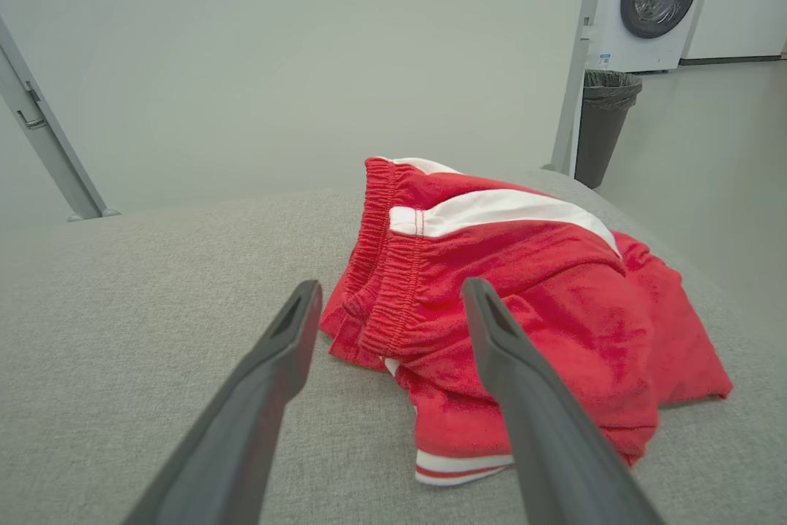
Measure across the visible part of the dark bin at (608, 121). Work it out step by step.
Actual span: about 30.7 cm
Edge pixels: (603, 175), (614, 72)
Span in pixels = sqrt((614 - 603)^2 + (175 - 72)^2) = 104 px
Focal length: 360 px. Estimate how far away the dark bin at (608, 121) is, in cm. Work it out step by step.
Distance from the camera = focal length * actual span / span in pixels = 360 * 30.7 / 104 = 106.3 cm
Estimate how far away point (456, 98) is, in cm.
63.1
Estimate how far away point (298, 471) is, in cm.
17.2
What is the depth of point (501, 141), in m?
0.683
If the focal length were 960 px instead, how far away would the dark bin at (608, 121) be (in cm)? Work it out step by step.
Distance from the camera = focal length * actual span / span in pixels = 960 * 30.7 / 104 = 283.4 cm
